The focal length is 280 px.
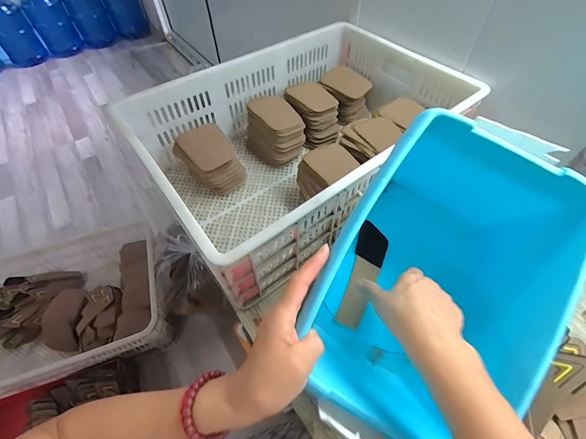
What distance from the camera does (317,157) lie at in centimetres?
56.4

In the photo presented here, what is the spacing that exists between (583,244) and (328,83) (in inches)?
24.99

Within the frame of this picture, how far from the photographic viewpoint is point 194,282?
863 mm

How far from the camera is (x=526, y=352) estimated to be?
27.1cm

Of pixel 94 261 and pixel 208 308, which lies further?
pixel 94 261

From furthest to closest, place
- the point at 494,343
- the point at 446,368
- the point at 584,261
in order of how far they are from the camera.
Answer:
the point at 494,343 > the point at 584,261 > the point at 446,368

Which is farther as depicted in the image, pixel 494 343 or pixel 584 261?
pixel 494 343

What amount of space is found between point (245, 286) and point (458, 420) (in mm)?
310

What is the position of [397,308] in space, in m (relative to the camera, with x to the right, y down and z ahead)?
(0.101, 0.086, 0.275)

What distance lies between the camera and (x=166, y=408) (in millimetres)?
265

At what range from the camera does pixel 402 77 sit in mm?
681

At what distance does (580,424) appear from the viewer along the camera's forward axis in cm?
31.9

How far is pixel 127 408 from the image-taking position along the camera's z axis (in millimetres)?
273

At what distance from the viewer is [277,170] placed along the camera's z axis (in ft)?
2.239

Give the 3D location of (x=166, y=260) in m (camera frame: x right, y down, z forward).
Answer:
(-0.385, 0.125, 0.870)

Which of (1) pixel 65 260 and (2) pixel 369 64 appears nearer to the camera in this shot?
(2) pixel 369 64

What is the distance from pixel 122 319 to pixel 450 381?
98.9 centimetres

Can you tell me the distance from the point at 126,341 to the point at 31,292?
56.7cm

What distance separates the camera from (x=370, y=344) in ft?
1.361

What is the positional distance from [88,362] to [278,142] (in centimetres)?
84.5

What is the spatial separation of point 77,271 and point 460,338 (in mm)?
1350

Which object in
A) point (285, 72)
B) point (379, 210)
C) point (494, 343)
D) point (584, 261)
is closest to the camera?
point (584, 261)

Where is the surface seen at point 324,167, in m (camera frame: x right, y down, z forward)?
(0.062, -0.101, 0.553)
